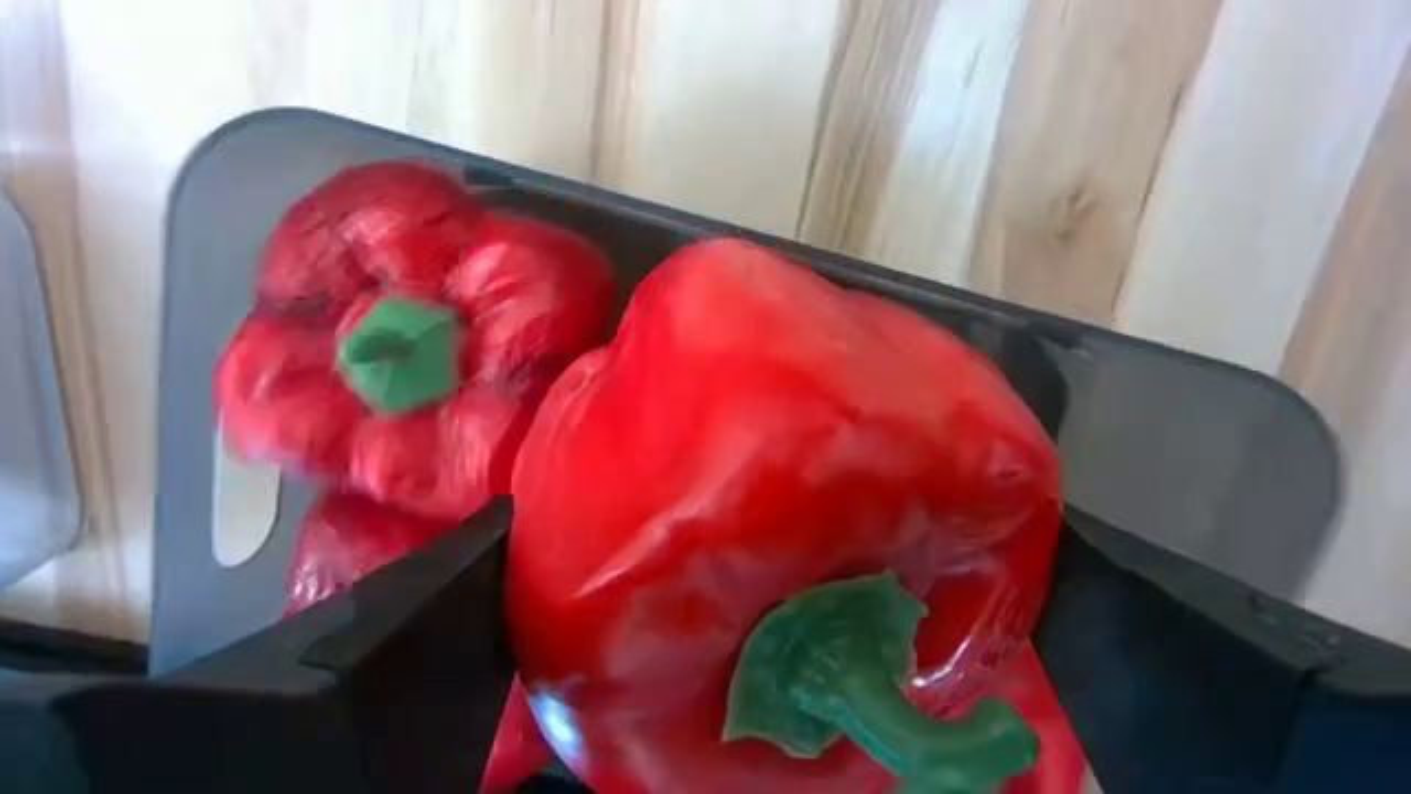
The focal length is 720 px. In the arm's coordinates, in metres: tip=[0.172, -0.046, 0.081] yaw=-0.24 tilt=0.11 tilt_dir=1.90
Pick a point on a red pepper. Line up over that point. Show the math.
Red pepper: at (796, 550)
Going straight down, the gripper lands at: (777, 528)
Error right in the image ≈ 0.001 m
Error up in the image ≈ 0.012 m (measured parallel to the ground, though from here the point appears below the landing spot)
Image right, in the arm's axes = (cos(yaw), sin(yaw)) = (cos(-0.24), sin(-0.24)) = (0.971, -0.238)
Image up, in the arm's axes = (-sin(yaw), cos(yaw)) = (0.238, 0.971)
Move = error right × image right + error up × image up = 0.001 × (0.971, -0.238) + 0.012 × (0.238, 0.971) = (0.004, 0.011) m
New position = tip + move = (0.172, -0.046) + (0.004, 0.011) = (0.176, -0.035) m
Distance to move = √(0.004² + 0.011²) = 0.012 m
Lined up to begin with (within 0.02 m)? 0.012 < 0.02, so yes
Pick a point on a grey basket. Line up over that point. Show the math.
Grey basket: at (287, 153)
Going straight down, the gripper lands at: (777, 528)
Error right in the image ≈ -0.131 m
Error up in the image ≈ 0.064 m
Image right, in the arm's axes = (cos(yaw), sin(yaw)) = (cos(-0.24), sin(-0.24)) = (0.971, -0.238)
Image up, in the arm's axes = (-sin(yaw), cos(yaw)) = (0.238, 0.971)
Move = error right × image right + error up × image up = -0.131 × (0.971, -0.238) + 0.064 × (0.238, 0.971) = (-0.112, 0.093) m
New position = tip + move = (0.172, -0.046) + (-0.112, 0.093) = (0.060, 0.047) m
Distance to move = √((-0.112)² + 0.093²) = 0.146 m
Lined up to begin with (within 0.02 m)? 0.146 ≥ 0.02, so no
